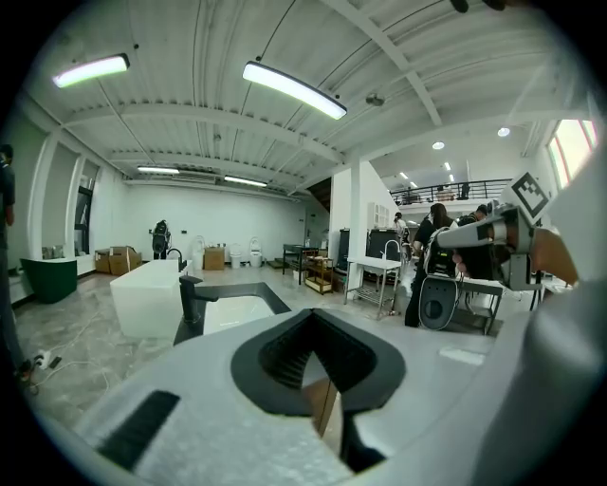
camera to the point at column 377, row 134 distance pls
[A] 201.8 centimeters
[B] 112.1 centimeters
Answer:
A
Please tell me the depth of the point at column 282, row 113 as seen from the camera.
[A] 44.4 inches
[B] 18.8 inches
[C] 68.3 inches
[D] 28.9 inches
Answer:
C
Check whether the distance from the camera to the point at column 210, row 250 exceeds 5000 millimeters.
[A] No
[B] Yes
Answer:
A
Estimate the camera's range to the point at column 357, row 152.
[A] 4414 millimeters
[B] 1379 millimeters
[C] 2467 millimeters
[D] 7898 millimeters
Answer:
C
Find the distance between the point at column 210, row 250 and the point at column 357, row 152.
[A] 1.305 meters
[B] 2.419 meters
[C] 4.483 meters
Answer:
C
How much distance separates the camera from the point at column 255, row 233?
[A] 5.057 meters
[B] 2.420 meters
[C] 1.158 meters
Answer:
A
